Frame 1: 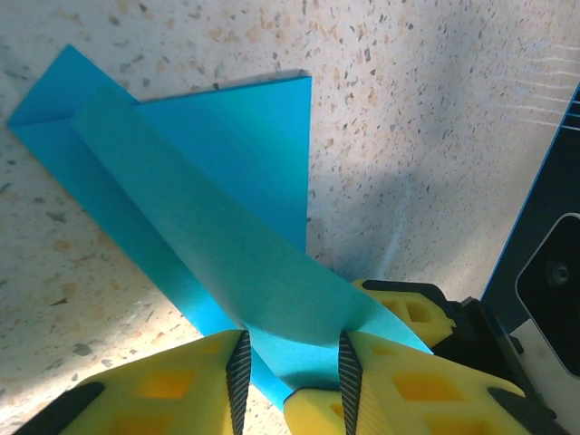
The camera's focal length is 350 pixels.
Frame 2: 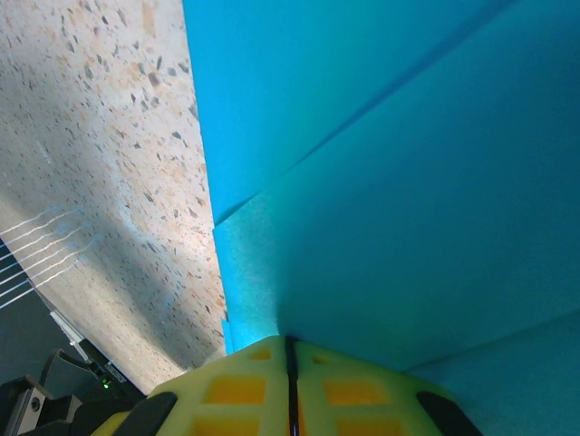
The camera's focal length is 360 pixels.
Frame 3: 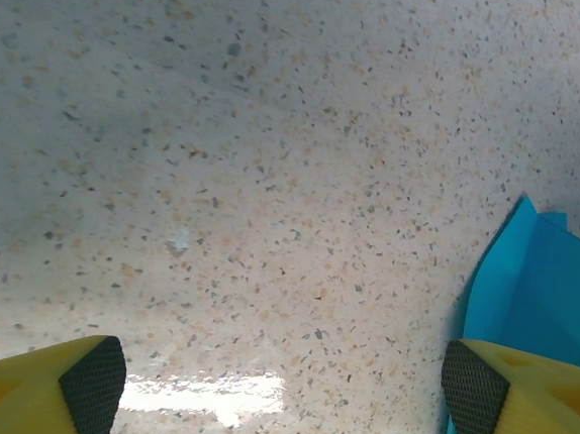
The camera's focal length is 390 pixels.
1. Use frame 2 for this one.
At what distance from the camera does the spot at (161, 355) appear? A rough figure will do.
Approximately 21 centimeters.
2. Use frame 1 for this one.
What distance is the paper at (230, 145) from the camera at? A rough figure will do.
Approximately 9 centimeters.
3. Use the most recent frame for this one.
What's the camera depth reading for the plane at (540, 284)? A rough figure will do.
Approximately 21 centimeters.
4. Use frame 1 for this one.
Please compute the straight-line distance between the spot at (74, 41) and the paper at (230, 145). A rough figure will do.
Approximately 4 centimeters.
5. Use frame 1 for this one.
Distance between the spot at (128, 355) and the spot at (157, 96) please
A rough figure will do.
Approximately 7 centimeters.
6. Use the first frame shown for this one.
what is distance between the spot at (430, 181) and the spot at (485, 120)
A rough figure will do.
Approximately 7 centimeters.
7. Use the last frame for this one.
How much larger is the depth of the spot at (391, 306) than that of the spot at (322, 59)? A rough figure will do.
Approximately 3 centimeters.
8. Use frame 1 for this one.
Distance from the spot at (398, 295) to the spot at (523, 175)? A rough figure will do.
Approximately 38 centimeters.
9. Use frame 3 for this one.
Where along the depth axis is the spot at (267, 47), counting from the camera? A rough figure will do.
Approximately 14 centimeters.
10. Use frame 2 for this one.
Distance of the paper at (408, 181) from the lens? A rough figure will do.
Approximately 5 centimeters.
